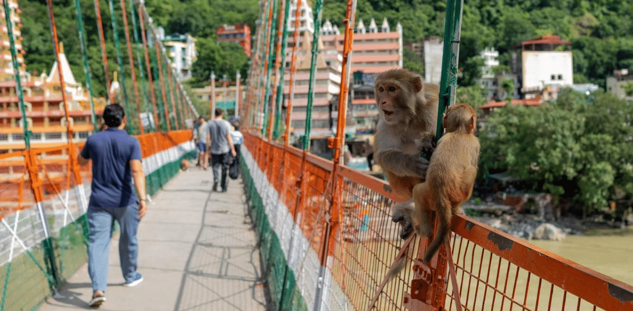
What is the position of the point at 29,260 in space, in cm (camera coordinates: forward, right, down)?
(581, -245, 89)

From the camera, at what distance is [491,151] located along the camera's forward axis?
69.8 meters

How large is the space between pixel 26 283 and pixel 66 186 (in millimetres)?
1839

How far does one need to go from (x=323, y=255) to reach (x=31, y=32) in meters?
80.8

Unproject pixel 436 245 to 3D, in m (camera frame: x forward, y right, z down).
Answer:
(2.43, 0.43, 0.32)

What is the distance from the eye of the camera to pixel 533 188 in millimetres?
68000

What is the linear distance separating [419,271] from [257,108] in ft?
61.8

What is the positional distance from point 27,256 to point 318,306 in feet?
9.48

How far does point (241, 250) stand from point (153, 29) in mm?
21074

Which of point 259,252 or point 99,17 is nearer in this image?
point 259,252

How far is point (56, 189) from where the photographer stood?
271 inches

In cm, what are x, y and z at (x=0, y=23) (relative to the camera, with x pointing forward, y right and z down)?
(1190, -553, -232)

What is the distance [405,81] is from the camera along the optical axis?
355cm

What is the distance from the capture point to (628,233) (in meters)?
63.2

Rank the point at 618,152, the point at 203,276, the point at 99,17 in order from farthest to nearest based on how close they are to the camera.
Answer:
the point at 618,152 → the point at 99,17 → the point at 203,276

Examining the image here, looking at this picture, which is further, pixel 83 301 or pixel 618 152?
pixel 618 152

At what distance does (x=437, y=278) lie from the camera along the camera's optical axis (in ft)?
8.11

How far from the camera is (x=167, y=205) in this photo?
1286cm

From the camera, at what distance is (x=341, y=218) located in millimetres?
4098

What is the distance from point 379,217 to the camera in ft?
11.1

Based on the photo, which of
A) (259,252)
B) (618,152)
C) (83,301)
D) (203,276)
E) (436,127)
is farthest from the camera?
(618,152)

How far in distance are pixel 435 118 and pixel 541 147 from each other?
61.9 metres

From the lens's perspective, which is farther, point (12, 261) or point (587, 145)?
point (587, 145)
